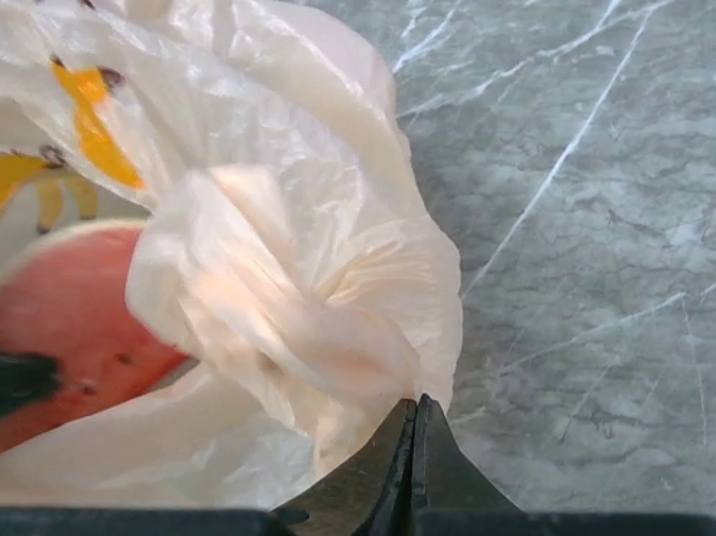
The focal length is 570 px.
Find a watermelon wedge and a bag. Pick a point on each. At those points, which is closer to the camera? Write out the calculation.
Watermelon wedge: at (55, 304), depth ≈ 20.3 cm
Bag: at (200, 107), depth ≈ 17.7 cm
Compare the depths: 17.7 < 20.3
Closer to the camera: bag
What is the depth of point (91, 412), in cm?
22.0
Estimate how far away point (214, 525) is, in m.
0.034
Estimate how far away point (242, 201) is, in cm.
15.5
